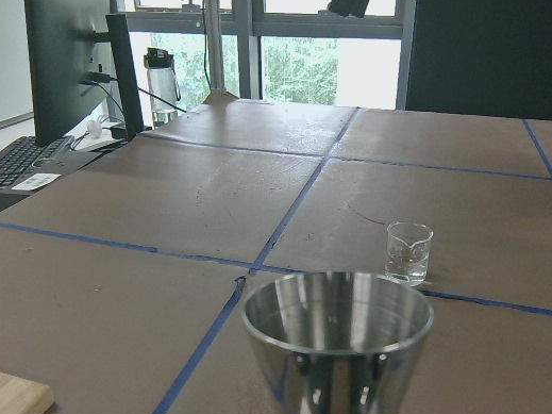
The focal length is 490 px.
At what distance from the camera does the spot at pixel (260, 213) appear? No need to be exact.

715 millimetres

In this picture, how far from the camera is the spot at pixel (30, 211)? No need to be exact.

728 millimetres

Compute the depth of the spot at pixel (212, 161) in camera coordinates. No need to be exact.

915 millimetres

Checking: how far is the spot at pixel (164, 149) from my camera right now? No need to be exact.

972 millimetres

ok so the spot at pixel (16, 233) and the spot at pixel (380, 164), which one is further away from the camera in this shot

The spot at pixel (380, 164)

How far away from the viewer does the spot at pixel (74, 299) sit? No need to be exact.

530 millimetres

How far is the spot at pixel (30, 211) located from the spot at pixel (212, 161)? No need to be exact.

314 millimetres

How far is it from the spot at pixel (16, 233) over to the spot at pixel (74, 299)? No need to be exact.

196 millimetres

